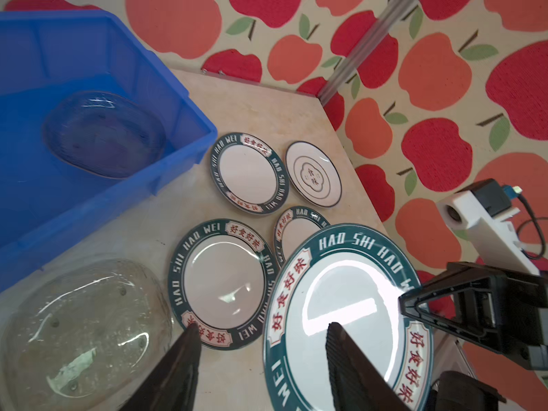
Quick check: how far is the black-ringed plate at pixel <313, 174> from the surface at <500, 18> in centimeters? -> 49.4 centimetres
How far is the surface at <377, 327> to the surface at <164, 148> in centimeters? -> 37.4 centimetres
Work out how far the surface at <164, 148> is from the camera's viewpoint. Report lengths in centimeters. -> 37.0 centimetres
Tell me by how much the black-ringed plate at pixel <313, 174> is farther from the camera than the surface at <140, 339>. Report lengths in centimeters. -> 31.6 centimetres
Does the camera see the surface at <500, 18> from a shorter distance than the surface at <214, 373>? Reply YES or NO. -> NO
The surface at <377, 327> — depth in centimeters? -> 23.3 centimetres
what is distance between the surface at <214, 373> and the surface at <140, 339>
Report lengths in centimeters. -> 10.6 centimetres
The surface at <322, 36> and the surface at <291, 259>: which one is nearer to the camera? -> The surface at <291, 259>
